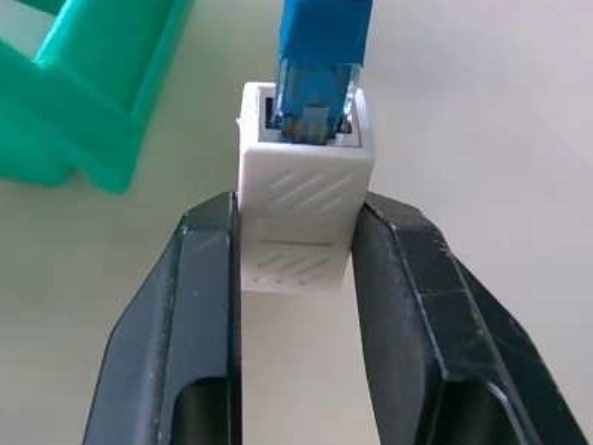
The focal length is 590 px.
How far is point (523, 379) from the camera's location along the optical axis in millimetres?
63

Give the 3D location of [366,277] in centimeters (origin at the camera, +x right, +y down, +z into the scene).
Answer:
(1.0, 0.8, 9.3)

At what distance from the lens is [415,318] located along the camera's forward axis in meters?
0.067

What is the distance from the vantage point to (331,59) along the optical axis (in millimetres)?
77

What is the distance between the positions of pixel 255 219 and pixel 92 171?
46mm

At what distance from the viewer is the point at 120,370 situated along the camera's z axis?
0.204 ft

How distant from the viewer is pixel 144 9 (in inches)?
5.36

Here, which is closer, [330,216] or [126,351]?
[126,351]

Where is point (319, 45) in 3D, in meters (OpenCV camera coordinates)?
(0.003, -0.023, 0.076)

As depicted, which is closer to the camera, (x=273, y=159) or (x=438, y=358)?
(x=438, y=358)

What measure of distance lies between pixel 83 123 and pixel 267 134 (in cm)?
5.0

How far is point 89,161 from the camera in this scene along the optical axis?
0.118m

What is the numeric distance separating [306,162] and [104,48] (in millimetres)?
65

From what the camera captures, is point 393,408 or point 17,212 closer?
point 393,408

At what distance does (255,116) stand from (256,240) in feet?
0.069

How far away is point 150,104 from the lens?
0.134 metres

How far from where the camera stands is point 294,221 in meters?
0.094
